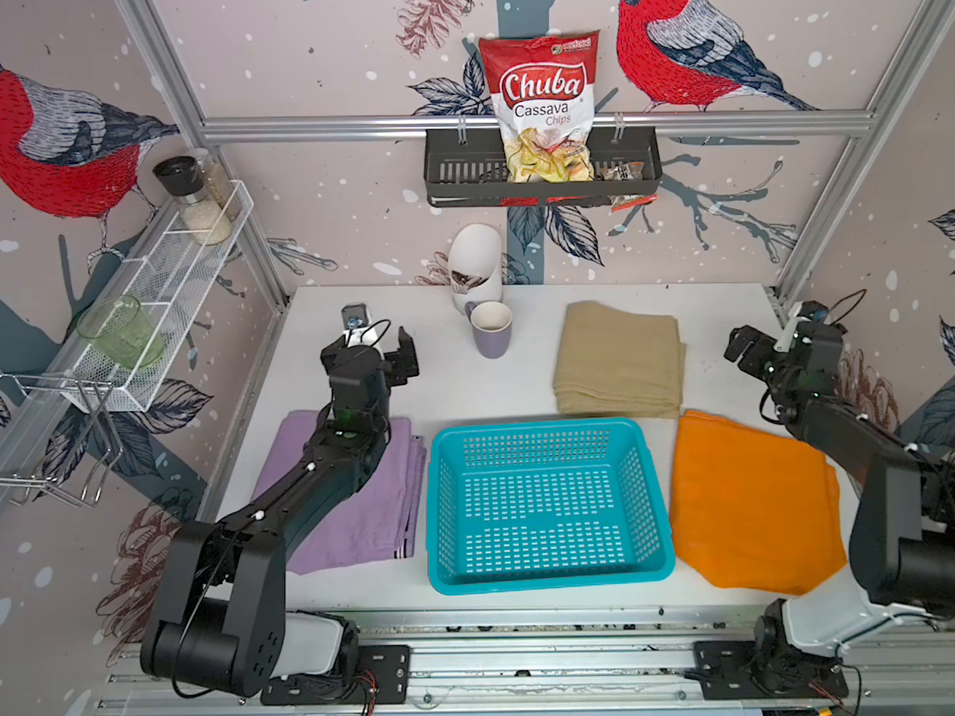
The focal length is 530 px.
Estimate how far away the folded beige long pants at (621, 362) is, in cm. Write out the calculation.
Actual span ≈ 25.6 cm
Opposite edges: (557, 355), (685, 368)
Span in pixels = √((685 − 557)² + (368 − 355)²) = 129 px
Depth = focal length × actual span / span in pixels = 530 × 25.6 / 129 = 105.2 cm
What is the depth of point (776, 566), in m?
0.82
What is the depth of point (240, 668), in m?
0.42
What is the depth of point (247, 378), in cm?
115.6
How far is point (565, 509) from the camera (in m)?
0.91
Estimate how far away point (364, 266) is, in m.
1.23
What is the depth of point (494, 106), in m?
0.85
